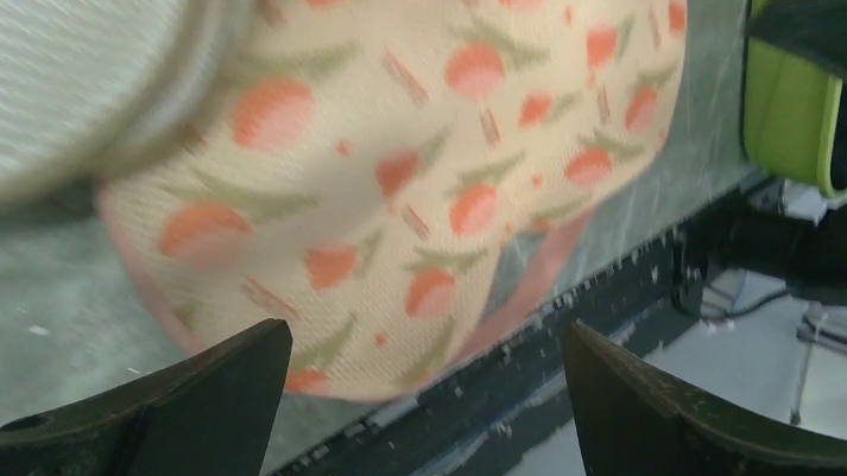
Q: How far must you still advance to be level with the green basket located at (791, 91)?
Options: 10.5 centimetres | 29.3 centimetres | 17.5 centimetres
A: 29.3 centimetres
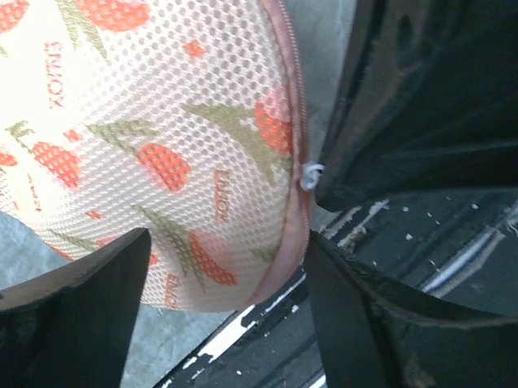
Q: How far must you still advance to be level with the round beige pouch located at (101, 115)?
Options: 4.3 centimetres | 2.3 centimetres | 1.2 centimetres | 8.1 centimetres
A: 2.3 centimetres
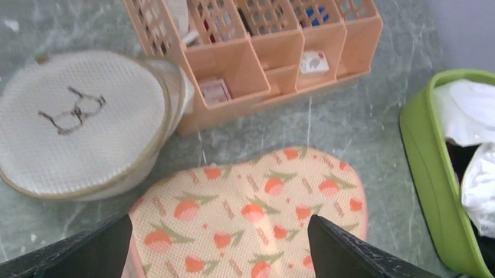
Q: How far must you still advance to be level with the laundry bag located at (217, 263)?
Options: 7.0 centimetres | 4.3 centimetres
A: 7.0 centimetres
